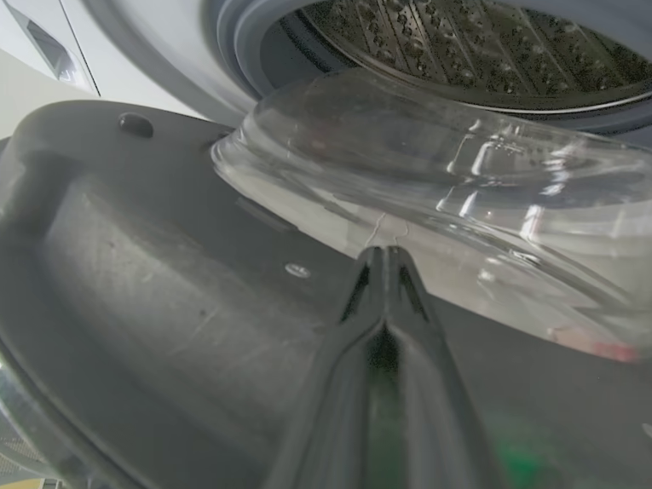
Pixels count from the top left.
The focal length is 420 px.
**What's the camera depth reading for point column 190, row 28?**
0.274 meters.

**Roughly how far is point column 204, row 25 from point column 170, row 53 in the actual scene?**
0.077 meters.

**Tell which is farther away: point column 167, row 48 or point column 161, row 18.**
Point column 167, row 48.

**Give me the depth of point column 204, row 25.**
0.264 meters.

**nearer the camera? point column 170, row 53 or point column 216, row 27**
Point column 216, row 27.

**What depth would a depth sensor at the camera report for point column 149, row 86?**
0.363 meters.

